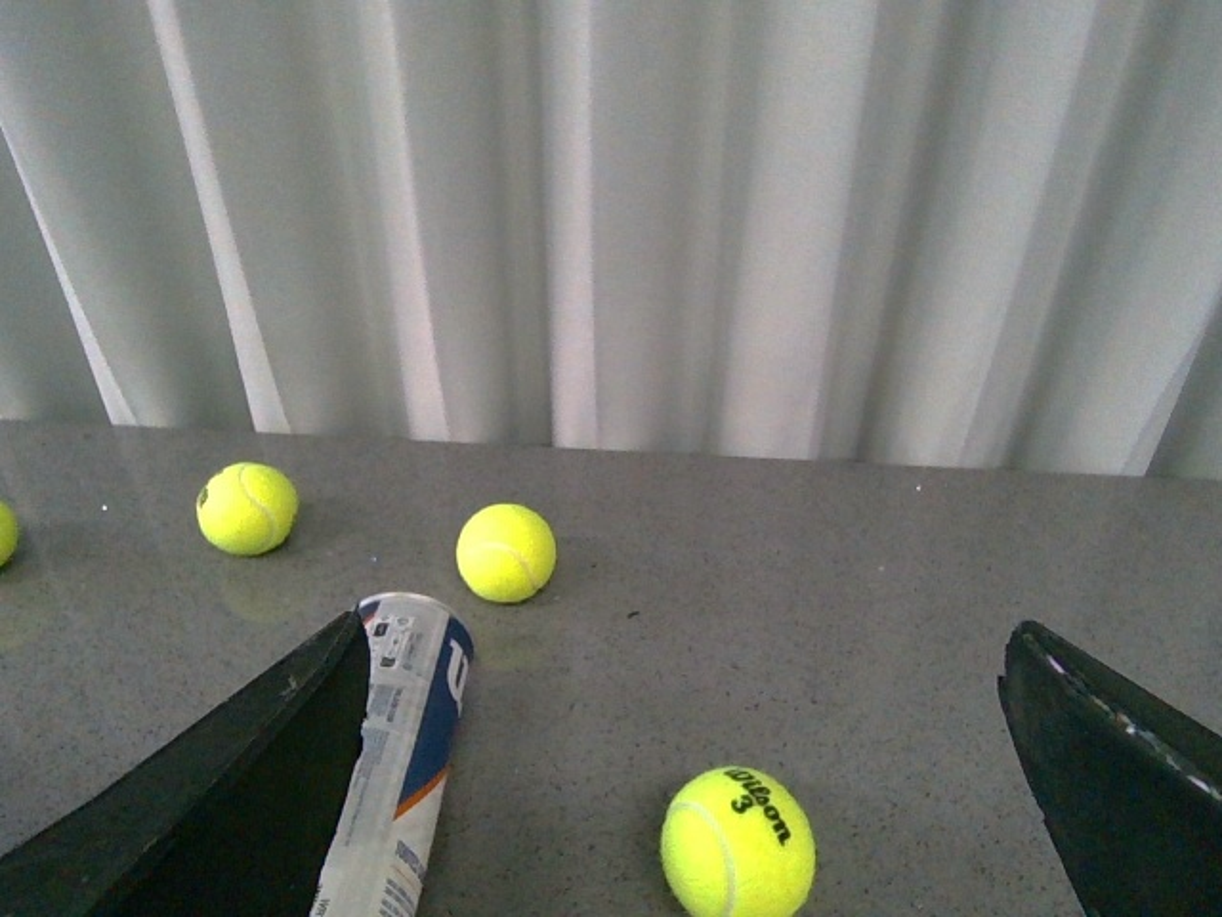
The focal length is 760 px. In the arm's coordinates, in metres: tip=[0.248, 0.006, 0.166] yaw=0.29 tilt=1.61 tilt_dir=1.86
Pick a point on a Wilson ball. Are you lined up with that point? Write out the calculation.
Wilson ball: pixel (739, 841)
Where the gripper would land, going straight down: below the image
Gap right in the image ~ 0.040 m
Gap up in the image ~ 0.122 m
Image right, in the arm's axes = (cos(yaw), sin(yaw)) = (cos(0.29), sin(0.29)) = (0.958, 0.286)
Image up, in the arm's axes = (-sin(yaw), cos(yaw)) = (-0.286, 0.958)
Move = gap right * image right + gap up * image up = 0.040 * (0.958, 0.286) + 0.122 * (-0.286, 0.958) = (0.003, 0.128) m
Target = tip + move = (0.248, 0.006) + (0.003, 0.128) = (0.251, 0.134) m
Length of the move = sqrt(0.003**2 + 0.128**2) = 0.128 m
Lined up (within 0.02 m)? 0.128 >= 0.02, so no
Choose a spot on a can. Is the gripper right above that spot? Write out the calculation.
Can: pixel (401, 734)
Where the gripper would land, going straight down: below the image
Gap right in the image ~ -0.109 m
Gap up in the image ~ 0.173 m
Image right, in the arm's axes = (cos(yaw), sin(yaw)) = (cos(0.29), sin(0.29)) = (0.958, 0.286)
Image up, in the arm's axes = (-sin(yaw), cos(yaw)) = (-0.286, 0.958)
Move = gap right * image right + gap up * image up = -0.109 * (0.958, 0.286) + 0.173 * (-0.286, 0.958) = (-0.154, 0.135) m
Target = tip + move = (0.248, 0.006) + (-0.154, 0.135) = (0.094, 0.141) m
Length of the move = sqrt((-0.154)**2 + 0.135**2) = 0.205 m
Lined up (within 0.02 m)? 0.205 >= 0.02, so no
